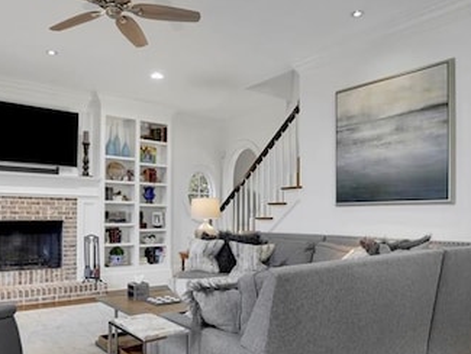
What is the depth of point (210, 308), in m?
1.85
